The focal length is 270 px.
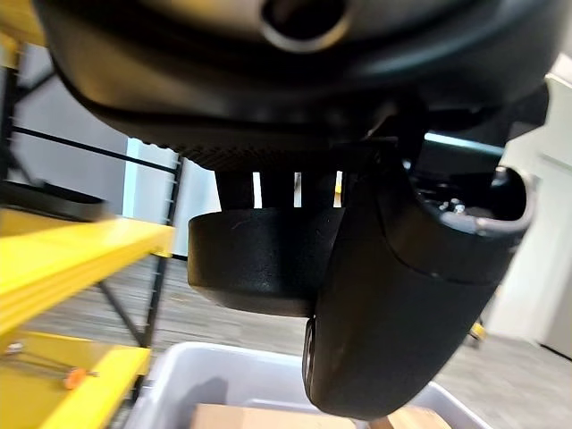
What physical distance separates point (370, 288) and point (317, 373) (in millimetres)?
61

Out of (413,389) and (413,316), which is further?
(413,389)

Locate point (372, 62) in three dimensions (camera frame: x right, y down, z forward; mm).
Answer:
(13, -29, 49)

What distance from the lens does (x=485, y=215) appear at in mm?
72

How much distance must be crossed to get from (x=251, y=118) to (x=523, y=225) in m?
0.073

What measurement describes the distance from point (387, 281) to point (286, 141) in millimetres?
50

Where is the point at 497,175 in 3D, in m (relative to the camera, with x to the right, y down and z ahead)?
(0.054, -0.013, 0.073)

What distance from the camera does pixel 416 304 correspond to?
0.267 ft

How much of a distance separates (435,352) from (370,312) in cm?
2.8

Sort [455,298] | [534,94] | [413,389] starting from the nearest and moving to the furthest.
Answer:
[534,94] → [455,298] → [413,389]

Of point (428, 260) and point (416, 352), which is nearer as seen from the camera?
point (428, 260)

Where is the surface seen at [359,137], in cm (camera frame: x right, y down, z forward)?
(1.4, -2.0, 6.2)

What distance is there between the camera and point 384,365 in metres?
0.099

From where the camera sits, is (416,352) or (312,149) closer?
(312,149)

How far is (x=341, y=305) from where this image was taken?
0.101m

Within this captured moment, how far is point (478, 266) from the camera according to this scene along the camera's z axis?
0.074 m

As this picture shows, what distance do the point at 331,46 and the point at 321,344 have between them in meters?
0.108

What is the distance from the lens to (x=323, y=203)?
0.158m

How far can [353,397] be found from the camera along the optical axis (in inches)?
4.57

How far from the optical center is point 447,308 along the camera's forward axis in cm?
8.2

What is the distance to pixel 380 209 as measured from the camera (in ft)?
0.258

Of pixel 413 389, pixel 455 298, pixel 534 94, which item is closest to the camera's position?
pixel 534 94

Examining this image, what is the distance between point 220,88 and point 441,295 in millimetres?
78
